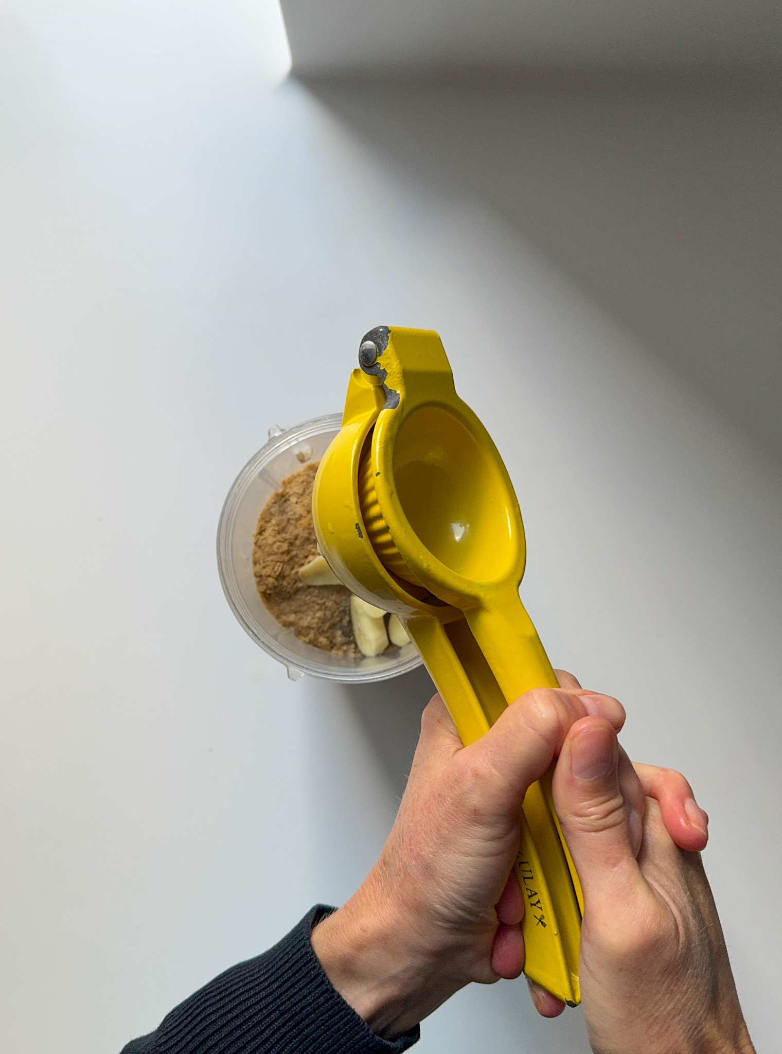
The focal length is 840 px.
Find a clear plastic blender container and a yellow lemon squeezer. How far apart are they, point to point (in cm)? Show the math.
Clear plastic blender container: pixel (241, 561), depth: about 34.1 cm
Yellow lemon squeezer: pixel (449, 584), depth: about 22.8 cm
Gap across the image: about 7.6 cm
Depth gap = 34.1 - 22.8 = 11.3 cm
Total distance = sqrt(gap across the image^2 + depth gap^2) = sqrt(7.6^2 + 11.3^2) = 13.6 cm
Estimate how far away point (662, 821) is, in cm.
26.4
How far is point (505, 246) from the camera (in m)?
0.39
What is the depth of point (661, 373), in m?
0.40
